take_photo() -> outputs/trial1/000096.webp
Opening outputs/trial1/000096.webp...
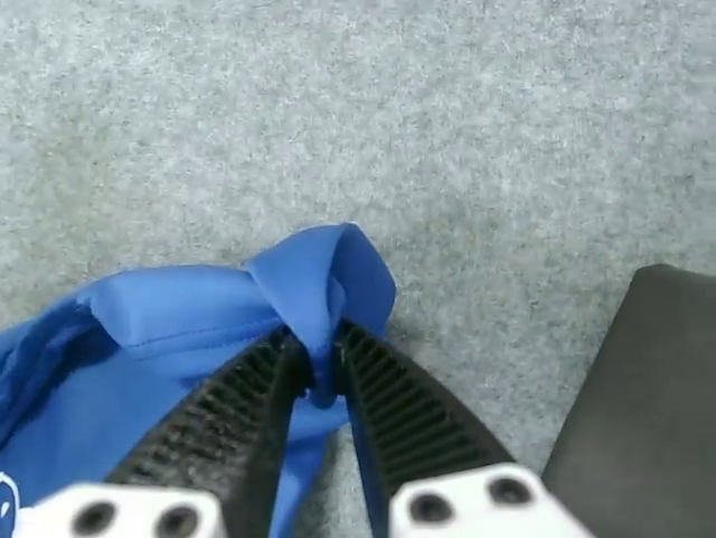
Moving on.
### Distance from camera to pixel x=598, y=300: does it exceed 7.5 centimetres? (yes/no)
yes

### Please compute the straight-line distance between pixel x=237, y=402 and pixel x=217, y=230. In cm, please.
Straight line: 12.4 centimetres.

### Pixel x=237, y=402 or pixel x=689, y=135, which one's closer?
Pixel x=237, y=402.

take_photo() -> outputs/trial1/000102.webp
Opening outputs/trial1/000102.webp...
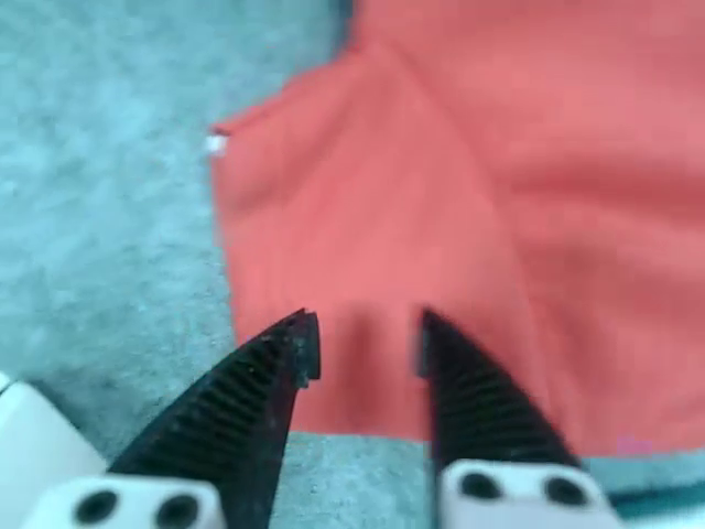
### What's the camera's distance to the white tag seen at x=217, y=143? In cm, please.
It's 13.3 centimetres away.

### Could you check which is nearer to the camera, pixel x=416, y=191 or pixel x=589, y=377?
Pixel x=416, y=191 sits closer.

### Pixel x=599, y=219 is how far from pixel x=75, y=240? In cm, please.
Roughly 14.9 centimetres.

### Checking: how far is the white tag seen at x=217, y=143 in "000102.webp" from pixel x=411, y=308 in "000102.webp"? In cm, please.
That's roughly 7.5 centimetres.

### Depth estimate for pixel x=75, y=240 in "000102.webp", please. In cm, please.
It's about 14.0 centimetres away.

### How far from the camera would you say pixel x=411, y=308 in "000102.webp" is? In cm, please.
15.5 centimetres or so.

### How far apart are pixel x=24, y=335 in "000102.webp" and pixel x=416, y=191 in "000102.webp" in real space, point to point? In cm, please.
About 11.9 centimetres, straight-line.

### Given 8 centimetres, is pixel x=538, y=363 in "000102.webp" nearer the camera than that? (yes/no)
no

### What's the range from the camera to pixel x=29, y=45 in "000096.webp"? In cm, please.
It's roughly 24.1 centimetres from the lens.

